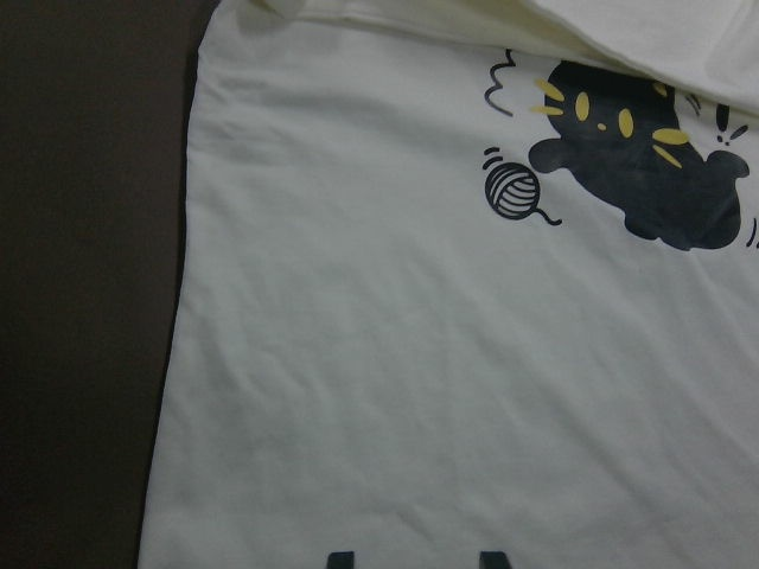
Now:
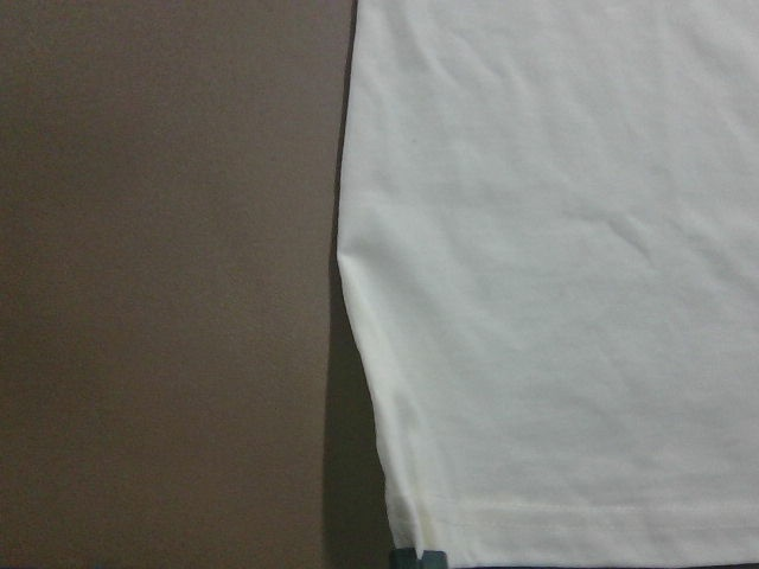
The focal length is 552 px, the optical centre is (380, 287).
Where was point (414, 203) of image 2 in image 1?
[217, 517]
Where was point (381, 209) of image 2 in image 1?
[185, 527]
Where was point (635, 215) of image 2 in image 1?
[420, 504]
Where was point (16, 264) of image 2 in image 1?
out of view
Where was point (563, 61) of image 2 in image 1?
[362, 366]
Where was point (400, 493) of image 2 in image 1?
out of view
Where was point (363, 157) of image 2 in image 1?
[171, 477]
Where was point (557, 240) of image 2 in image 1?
[350, 537]
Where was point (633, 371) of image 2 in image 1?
out of view
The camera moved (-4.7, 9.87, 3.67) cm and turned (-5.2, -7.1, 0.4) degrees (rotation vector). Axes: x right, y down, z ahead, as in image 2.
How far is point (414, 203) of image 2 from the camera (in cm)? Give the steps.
In image 1: (217, 517)
Lens distortion: small
Without the rotation = (217, 517) rotated by (5.2, 7.1, -0.4) degrees = (294, 456)
Parallax in y = 456 − 203 = 253 px
Pixels from centre = 456 − 287 = 169 px
Depth = (focal length × move down − pixels from centre × move ahead) / parallax = (552 × 9.87 − 169 × 3.67) / 253 = (5448.24 − 620.23) / 253 = 4828.01 / 253 = 19.1 cm
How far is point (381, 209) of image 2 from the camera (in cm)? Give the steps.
In image 1: (185, 527)
Lens distortion: small
Without the rotation = (185, 527) rotated by (5.2, 7.1, -0.4) degrees = (266, 464)
Parallax in y = 464 − 209 = 255 px
Pixels from centre = 464 − 287 = 177 px
Depth = (focal length × move down − pixels from centre × move ahead) / parallax = (552 × 9.87 − 177 × 3.67) / 255 = (5448.24 − 649.59) / 255 = 4798.65 / 255 = 18.8 cm
